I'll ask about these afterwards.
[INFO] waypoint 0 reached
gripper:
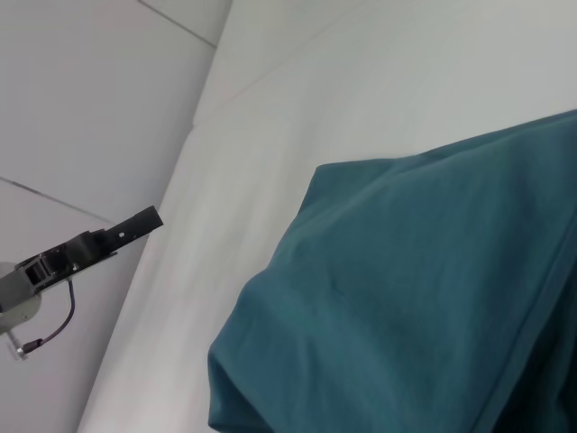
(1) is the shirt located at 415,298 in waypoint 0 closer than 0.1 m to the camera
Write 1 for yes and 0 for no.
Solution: 0
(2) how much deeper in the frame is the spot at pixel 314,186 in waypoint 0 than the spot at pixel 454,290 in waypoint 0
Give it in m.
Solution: ~0.226 m.
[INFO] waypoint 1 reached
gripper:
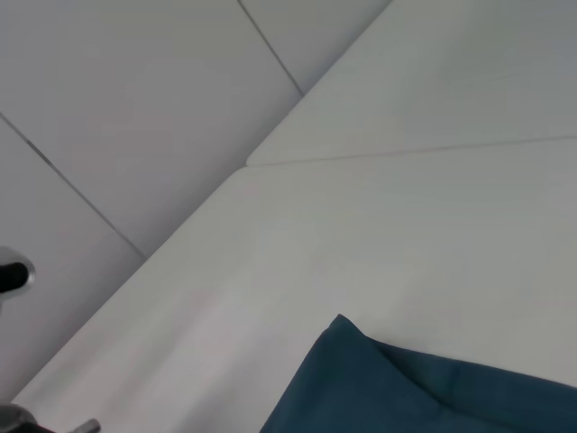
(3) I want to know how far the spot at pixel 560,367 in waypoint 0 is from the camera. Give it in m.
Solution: ~0.231 m.
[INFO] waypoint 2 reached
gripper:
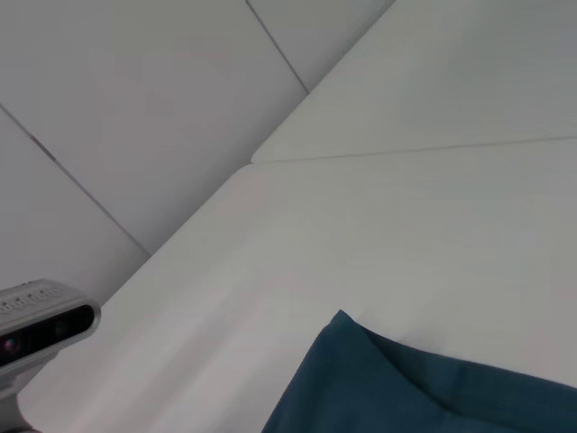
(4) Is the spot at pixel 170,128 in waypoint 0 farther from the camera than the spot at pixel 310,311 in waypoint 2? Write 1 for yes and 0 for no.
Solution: 1
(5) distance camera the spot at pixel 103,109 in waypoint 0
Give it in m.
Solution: ~0.967 m.
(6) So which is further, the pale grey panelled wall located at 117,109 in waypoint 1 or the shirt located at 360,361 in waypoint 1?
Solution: The pale grey panelled wall.
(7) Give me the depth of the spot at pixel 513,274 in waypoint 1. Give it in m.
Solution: ~0.352 m.
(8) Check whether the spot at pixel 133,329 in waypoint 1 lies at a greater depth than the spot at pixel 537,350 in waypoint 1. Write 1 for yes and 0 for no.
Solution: 1
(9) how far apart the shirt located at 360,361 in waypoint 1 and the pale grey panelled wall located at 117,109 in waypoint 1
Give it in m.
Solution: ~0.600 m.
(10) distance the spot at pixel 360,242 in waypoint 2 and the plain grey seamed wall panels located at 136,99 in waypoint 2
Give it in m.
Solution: ~0.487 m.
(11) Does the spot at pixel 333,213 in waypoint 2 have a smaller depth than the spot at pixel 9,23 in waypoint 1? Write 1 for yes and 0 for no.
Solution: 1
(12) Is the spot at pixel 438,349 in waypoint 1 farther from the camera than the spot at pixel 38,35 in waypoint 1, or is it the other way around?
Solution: The spot at pixel 38,35 in waypoint 1.
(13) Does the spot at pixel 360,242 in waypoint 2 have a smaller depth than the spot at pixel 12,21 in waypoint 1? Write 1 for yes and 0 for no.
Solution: 1
